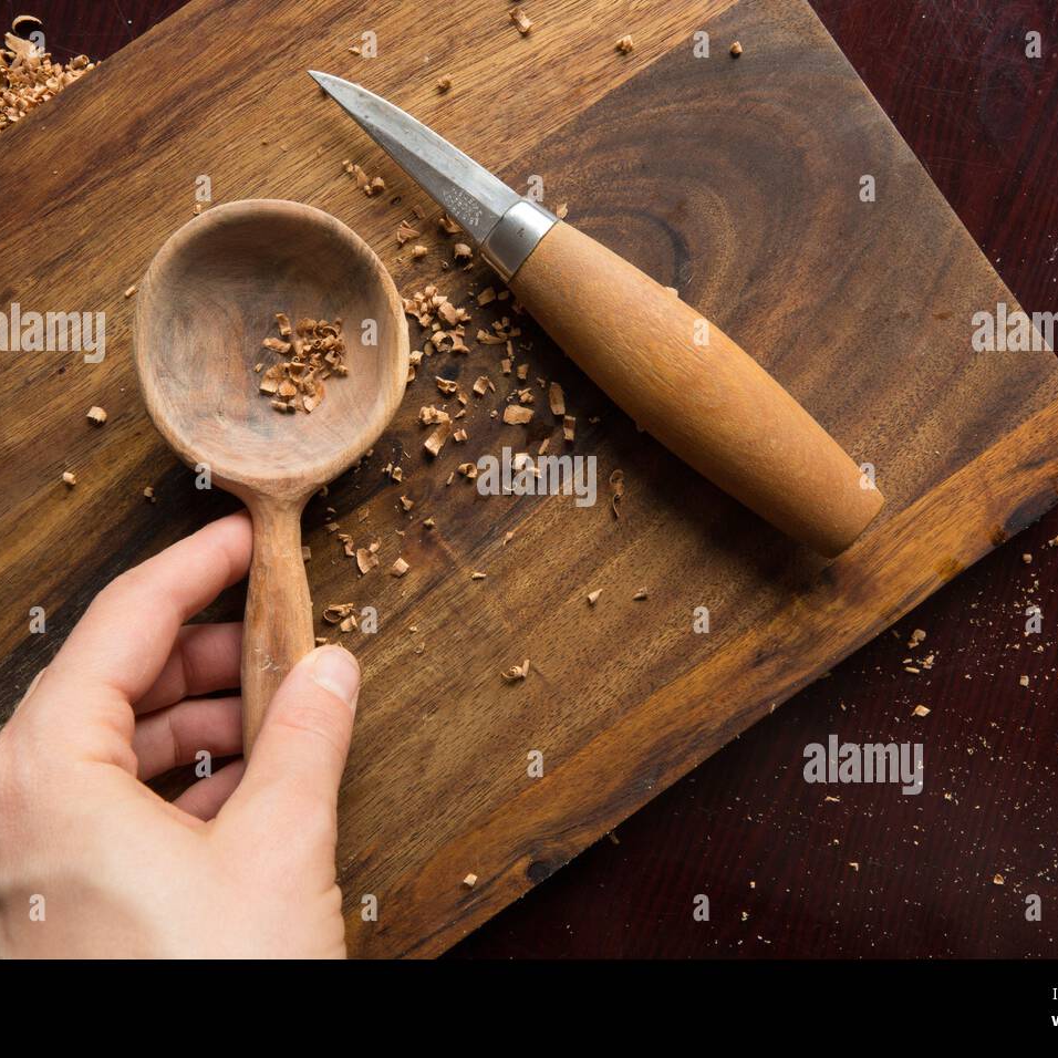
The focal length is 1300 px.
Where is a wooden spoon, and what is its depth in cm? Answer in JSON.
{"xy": [240, 419], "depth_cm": 34.3}
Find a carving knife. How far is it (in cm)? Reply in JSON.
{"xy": [641, 343], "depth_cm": 33.8}
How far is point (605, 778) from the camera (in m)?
0.355
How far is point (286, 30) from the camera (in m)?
0.357
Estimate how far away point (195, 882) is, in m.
0.284
